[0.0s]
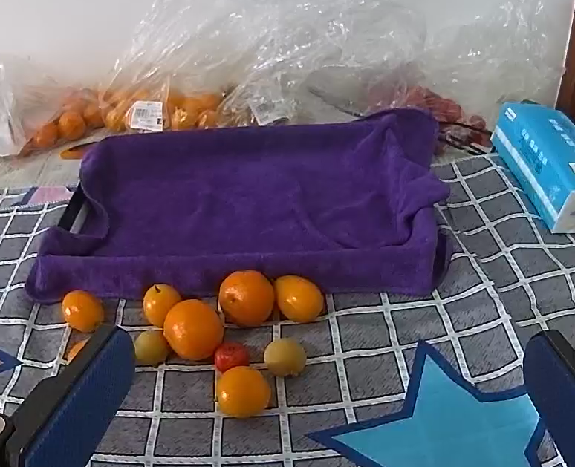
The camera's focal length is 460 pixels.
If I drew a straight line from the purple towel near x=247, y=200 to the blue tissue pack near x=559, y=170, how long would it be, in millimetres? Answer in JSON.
{"answer_mm": 302}

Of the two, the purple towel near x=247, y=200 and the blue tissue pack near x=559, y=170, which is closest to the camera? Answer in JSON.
{"answer": "blue tissue pack"}

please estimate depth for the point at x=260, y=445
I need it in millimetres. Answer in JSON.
{"answer_mm": 260}

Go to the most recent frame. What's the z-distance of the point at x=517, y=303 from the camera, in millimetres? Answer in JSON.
{"answer_mm": 328}

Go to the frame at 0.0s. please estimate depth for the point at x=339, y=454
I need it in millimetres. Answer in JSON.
{"answer_mm": 254}

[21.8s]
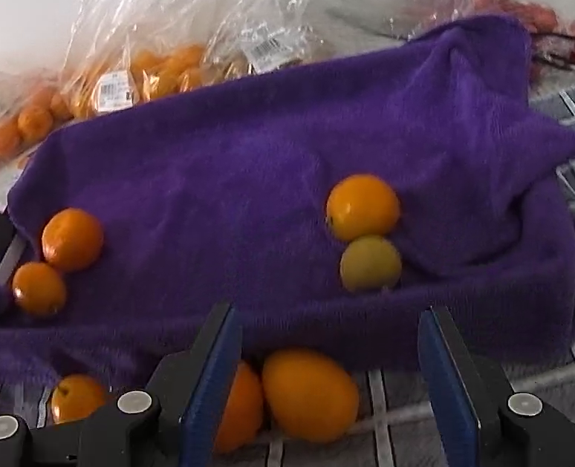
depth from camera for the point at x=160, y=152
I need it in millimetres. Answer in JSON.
{"answer_mm": 332}

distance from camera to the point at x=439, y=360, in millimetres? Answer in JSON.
{"answer_mm": 91}

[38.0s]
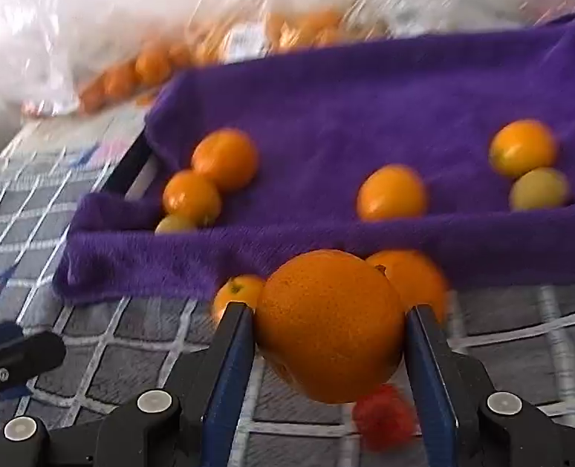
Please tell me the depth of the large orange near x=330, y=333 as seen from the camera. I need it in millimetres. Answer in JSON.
{"answer_mm": 102}

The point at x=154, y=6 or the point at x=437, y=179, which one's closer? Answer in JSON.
{"answer": "point at x=437, y=179"}

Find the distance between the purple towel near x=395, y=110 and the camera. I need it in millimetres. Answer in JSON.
{"answer_mm": 305}

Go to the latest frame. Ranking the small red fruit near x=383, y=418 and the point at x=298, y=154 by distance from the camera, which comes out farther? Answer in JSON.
{"answer": "point at x=298, y=154"}

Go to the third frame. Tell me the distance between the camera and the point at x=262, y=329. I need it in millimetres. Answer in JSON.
{"answer_mm": 110}

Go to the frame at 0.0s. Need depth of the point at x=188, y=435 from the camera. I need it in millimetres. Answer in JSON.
{"answer_mm": 269}

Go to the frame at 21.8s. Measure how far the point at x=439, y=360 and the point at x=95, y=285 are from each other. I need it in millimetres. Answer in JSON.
{"answer_mm": 216}

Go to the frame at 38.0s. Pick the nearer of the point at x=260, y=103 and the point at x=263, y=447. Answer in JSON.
{"answer": "point at x=263, y=447"}

